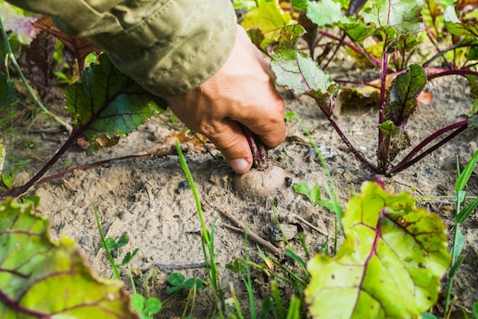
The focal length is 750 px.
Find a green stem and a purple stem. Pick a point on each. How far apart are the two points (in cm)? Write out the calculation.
Green stem: pixel (19, 69), depth ≈ 73.0 cm
Purple stem: pixel (383, 96), depth ≈ 67.1 cm
Gap in the image plane ≈ 34.2 cm
Depth gap = 73.0 - 67.1 = 5.9 cm
Straight-line distance = sqrt(gap in the image plane^2 + depth gap^2) = sqrt(34.2^2 + 5.9^2) = 34.7 cm
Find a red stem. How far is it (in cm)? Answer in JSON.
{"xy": [351, 46], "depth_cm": 82.1}
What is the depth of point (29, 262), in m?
0.484
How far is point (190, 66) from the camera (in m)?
0.574
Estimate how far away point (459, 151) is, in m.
0.695
